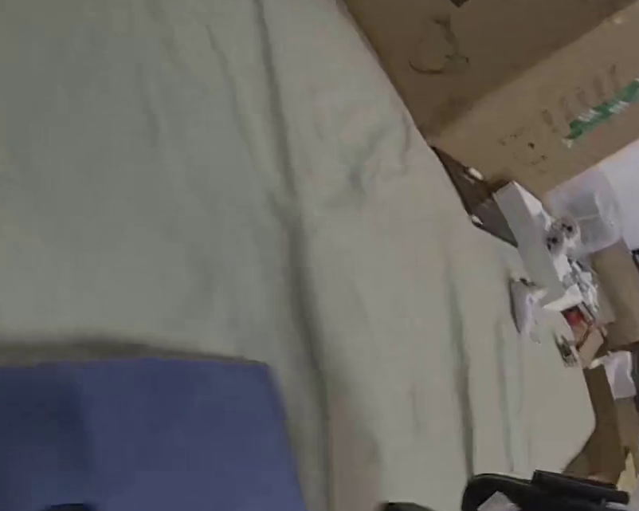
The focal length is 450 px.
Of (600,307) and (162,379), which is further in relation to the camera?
(600,307)

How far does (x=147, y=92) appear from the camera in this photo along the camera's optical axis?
1.061 ft

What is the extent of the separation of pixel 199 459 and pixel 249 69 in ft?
1.29

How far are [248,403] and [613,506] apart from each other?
22.9 centimetres

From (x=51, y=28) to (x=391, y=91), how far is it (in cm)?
62.4

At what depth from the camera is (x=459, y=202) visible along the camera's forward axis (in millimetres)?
762

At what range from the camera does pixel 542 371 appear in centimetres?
72.7

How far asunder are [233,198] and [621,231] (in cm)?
132.2

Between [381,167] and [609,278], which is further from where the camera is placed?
[609,278]

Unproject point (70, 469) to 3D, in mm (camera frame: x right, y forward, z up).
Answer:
(-100, 150, -86)

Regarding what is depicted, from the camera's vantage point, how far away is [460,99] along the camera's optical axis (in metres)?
0.78

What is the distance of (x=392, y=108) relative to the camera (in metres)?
0.75

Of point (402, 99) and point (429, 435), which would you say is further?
point (402, 99)

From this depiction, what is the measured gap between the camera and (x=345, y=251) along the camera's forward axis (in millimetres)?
410

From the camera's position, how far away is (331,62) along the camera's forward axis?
64.8 cm

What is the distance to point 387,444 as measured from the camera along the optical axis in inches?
12.98

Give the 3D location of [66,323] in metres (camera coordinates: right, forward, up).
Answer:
(-0.124, 0.197, -0.031)

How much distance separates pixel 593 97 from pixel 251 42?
2.252 feet

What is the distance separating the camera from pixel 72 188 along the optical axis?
23.7cm

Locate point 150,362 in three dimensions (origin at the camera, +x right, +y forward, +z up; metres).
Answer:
(-0.082, 0.207, -0.052)

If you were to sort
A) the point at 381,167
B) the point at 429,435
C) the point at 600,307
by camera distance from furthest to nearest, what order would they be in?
1. the point at 600,307
2. the point at 381,167
3. the point at 429,435

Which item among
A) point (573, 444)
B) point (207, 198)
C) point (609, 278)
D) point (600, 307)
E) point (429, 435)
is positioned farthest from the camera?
point (609, 278)

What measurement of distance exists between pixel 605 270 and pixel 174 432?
1.72m
